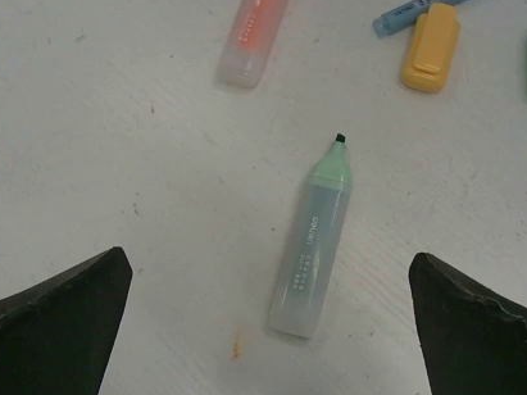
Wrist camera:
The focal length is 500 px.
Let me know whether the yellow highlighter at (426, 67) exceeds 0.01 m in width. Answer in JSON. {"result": true}
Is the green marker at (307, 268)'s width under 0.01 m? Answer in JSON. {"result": false}
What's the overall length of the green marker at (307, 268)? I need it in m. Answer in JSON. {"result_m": 0.103}
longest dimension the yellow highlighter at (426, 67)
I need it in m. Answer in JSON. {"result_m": 0.048}
